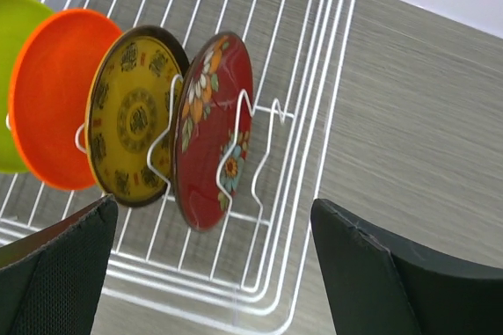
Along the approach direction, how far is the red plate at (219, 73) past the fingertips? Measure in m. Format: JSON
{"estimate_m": 0.140}

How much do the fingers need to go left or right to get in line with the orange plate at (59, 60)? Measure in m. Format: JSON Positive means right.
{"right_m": -0.121}

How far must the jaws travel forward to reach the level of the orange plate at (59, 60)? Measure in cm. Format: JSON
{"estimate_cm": 14.6}

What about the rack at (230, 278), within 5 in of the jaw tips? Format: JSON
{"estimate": false}

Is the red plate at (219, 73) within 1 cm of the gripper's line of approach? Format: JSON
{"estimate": false}

